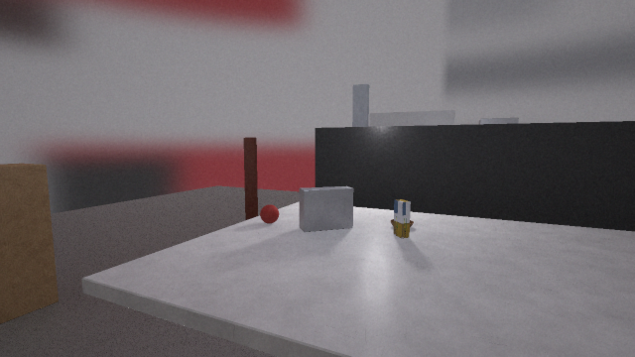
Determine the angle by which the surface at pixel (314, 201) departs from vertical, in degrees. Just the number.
0
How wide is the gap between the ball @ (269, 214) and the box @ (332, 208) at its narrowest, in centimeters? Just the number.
8
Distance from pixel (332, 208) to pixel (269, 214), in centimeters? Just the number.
19
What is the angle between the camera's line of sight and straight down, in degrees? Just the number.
84
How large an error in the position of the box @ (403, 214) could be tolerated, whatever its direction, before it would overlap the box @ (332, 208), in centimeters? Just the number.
12
